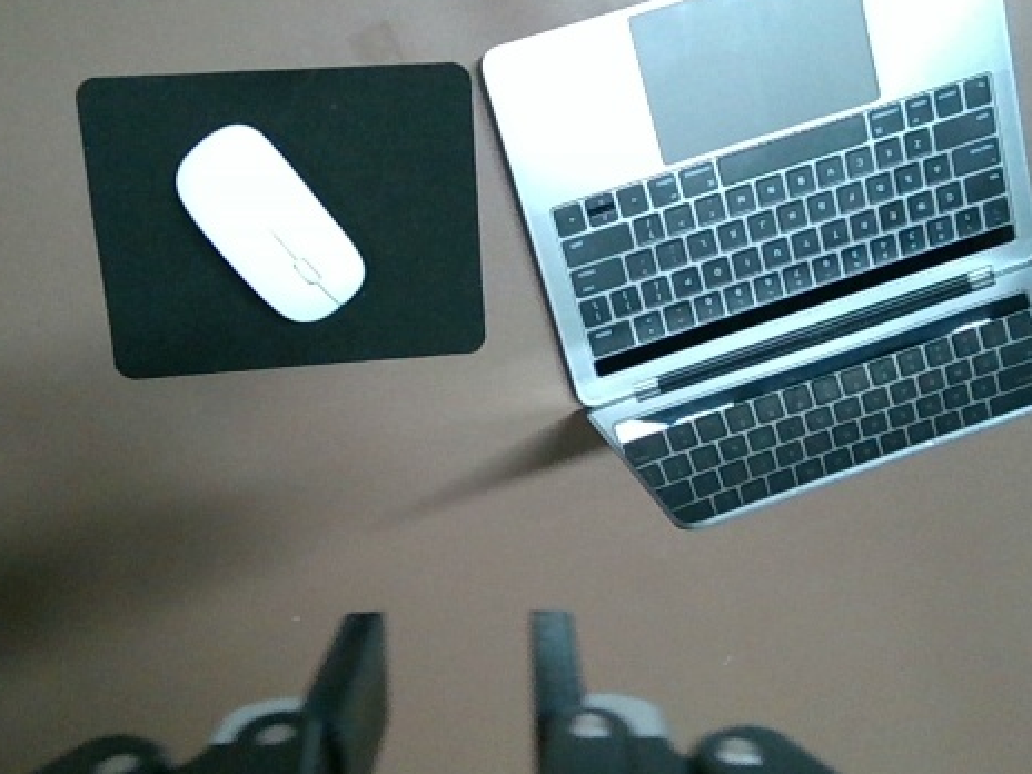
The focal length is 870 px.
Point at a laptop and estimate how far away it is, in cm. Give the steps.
Location: (768, 170)
Edge pixels: (547, 300), (1023, 163)
Apparent span = √((1023 - 547)² + (300 - 163)²) = 495 px
Physical span ≈ 30.1 cm
Distance from the camera = focal length · physical span / apparent span = 870 · 30.1 / 495 = 52.9 cm
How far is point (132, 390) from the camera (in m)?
0.481
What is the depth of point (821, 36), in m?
0.483
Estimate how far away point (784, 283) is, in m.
0.510
